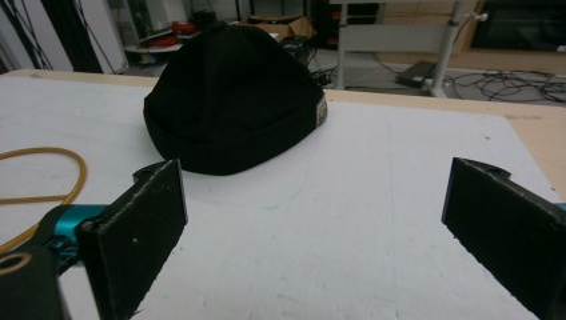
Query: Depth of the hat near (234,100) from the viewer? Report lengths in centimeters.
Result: 26.8cm
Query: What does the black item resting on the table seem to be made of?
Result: It seems to be made of soft fabric.
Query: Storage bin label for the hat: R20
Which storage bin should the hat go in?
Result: Bin R20
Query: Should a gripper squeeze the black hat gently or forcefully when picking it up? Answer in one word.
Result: Gently
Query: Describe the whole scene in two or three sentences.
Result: A black brimless hat with a folded cuff sits on a white-covered table, with the two dark jaws of a gripper in the foreground. A yellowish tube or cord curves in from the left. Behind the table is a cluttered room with cables on the floor.
